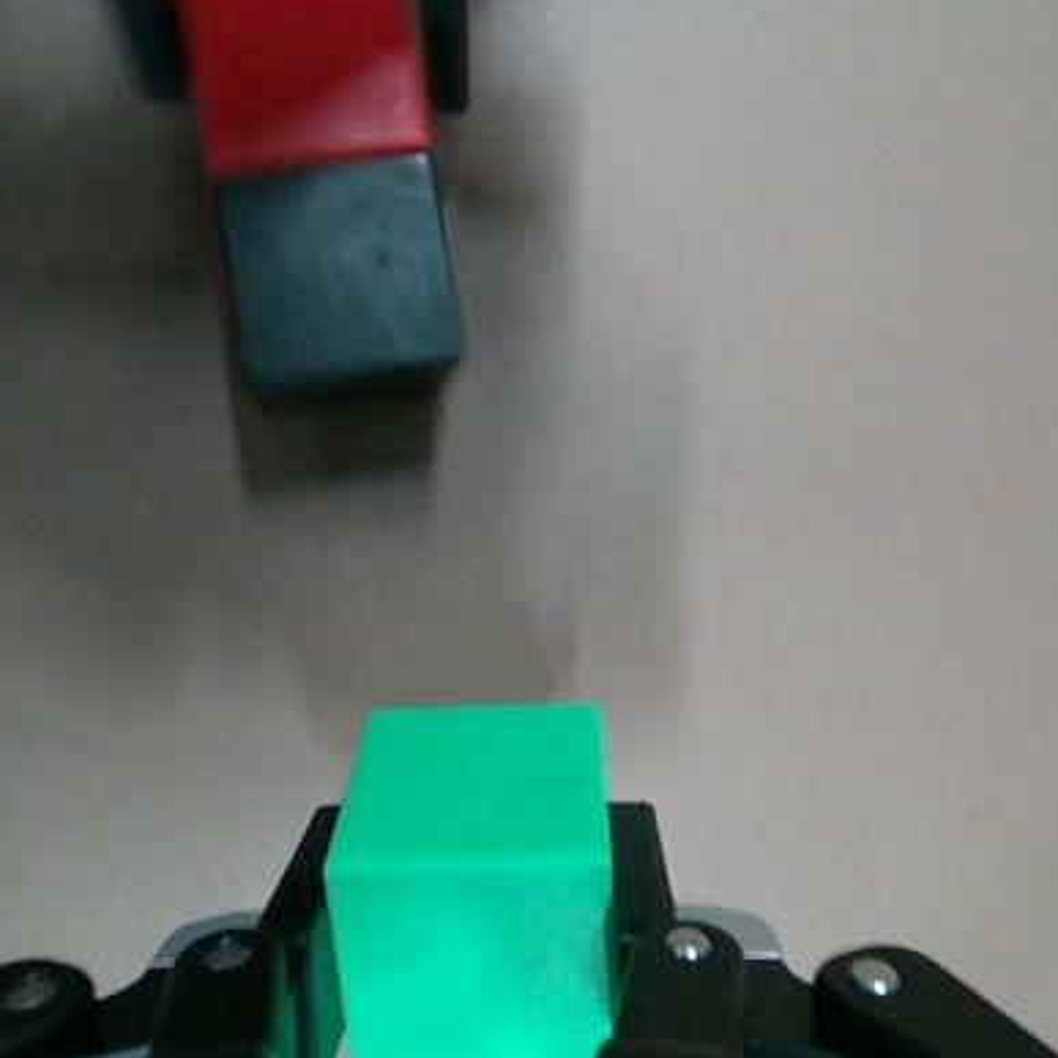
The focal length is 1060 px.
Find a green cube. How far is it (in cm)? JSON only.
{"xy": [471, 859], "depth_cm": 12.6}
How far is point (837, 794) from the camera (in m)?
0.211
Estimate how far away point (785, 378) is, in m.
0.214
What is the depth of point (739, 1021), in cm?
10.2
